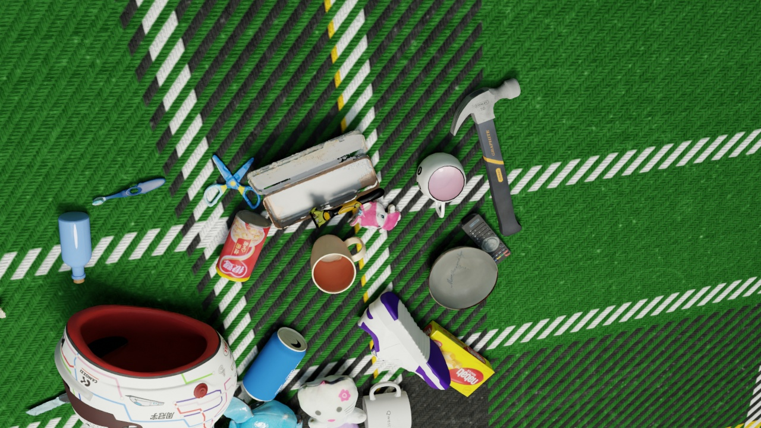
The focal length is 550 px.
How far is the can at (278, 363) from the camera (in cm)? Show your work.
Edge pixels: (297, 331), (251, 398)
Actual size across the line of sight ~ 16.8 cm
Size in pixels = sqrt((297 - 251)**2 + (398 - 331)**2) = 81 px
Depth = focal length * actual size / size in pixels = 550 * 16.8 / 81 = 114.1 cm
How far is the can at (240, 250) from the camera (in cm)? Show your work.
Edge pixels: (256, 213), (229, 280)
Actual size across the line of sight ~ 13.4 cm
Size in pixels = sqrt((256 - 229)**2 + (280 - 213)**2) = 72 px
Depth = focal length * actual size / size in pixels = 550 * 13.4 / 72 = 102.4 cm
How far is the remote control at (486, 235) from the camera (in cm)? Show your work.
Edge pixels: (466, 216), (503, 259)
Actual size across the line of sight ~ 11.9 cm
Size in pixels = sqrt((503 - 466)**2 + (259 - 216)**2) = 57 px
Depth = focal length * actual size / size in pixels = 550 * 11.9 / 57 = 114.8 cm
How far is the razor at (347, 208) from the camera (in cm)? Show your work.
Edge pixels: (311, 219), (384, 191)
Actual size across the line of sight ~ 14.5 cm
Size in pixels = sqrt((384 - 311)**2 + (219 - 191)**2) = 78 px
Depth = focal length * actual size / size in pixels = 550 * 14.5 / 78 = 102.2 cm
